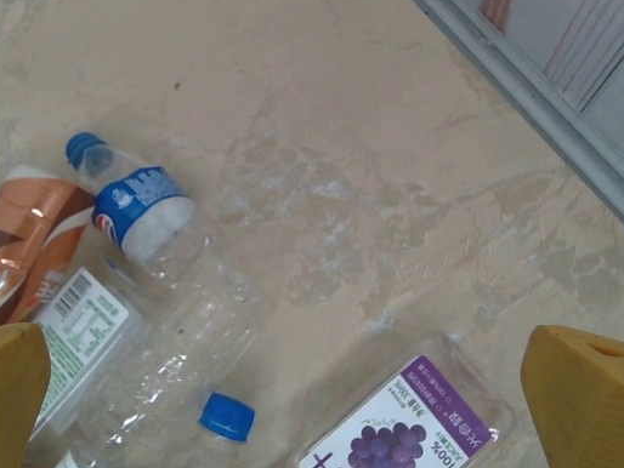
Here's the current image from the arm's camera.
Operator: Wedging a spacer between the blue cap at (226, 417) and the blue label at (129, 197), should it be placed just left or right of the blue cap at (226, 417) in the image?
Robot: left
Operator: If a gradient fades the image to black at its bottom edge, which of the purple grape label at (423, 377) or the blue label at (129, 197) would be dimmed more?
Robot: the purple grape label
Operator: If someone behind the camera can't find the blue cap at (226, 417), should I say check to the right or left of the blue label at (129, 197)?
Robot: right
